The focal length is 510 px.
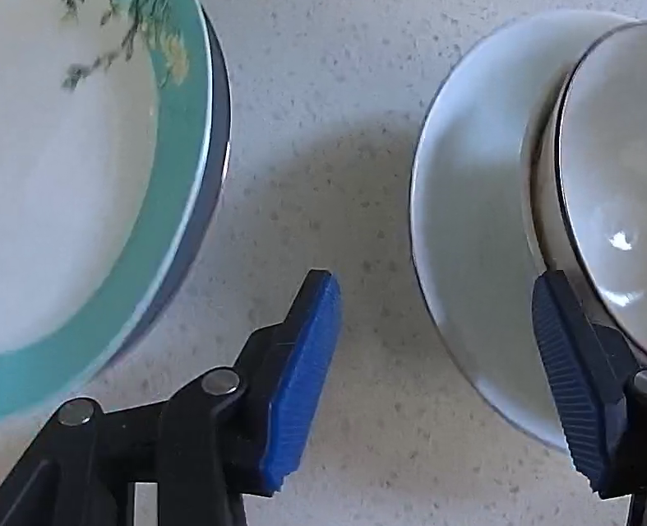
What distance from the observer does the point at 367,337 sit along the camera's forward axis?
0.646 feet

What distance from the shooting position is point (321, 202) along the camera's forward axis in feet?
0.661

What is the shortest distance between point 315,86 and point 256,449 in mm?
163

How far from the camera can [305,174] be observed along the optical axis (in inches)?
7.95

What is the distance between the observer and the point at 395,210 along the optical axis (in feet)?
0.670

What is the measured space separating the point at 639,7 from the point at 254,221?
9.51 inches

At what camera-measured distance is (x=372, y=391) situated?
0.194 metres

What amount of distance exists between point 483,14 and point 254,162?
13.0cm

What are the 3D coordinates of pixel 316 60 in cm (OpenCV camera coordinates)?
(-0.5, -8.4, 20.6)

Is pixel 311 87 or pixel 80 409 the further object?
pixel 311 87

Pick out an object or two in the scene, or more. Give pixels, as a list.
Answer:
- white plate [474, 195]

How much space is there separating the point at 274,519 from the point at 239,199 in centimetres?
12.5

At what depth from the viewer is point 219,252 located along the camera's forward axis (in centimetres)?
19.6

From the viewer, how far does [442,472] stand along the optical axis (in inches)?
7.51

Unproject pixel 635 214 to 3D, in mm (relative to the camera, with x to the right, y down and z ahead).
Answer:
(101, -13, 145)

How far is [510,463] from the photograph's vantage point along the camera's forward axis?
0.192m

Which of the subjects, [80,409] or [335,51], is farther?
[335,51]
